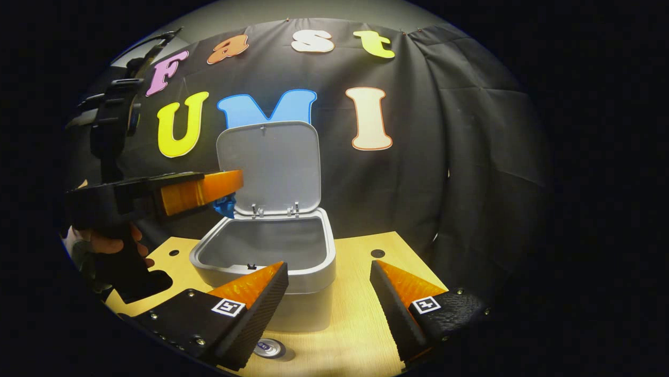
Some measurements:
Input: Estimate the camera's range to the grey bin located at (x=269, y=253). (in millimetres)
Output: 339 mm
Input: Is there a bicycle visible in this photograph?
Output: No, there is not.
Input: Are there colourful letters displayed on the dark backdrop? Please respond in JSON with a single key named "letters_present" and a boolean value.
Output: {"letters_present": true}
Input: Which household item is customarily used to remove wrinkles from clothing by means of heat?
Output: A clothes iron.
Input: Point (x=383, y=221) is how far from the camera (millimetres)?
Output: 706 mm
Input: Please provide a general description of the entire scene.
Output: The photograph presents a fisheye view of a grey container with its lid raised, standing on a light wooden surface. Two dark gripper fingers with orange inner parts and square markers extend from the lower edge, while another dark and orange device enters from the left. Behind the container, a black cloth backdrop bears large colourful letters.
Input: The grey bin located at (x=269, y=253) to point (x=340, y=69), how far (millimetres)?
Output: 746 mm
